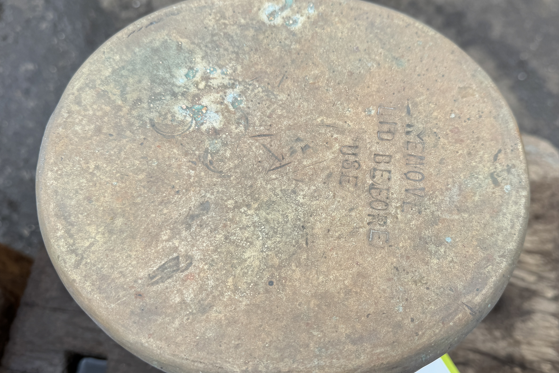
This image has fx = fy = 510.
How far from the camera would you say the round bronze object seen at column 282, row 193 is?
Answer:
10.4 inches
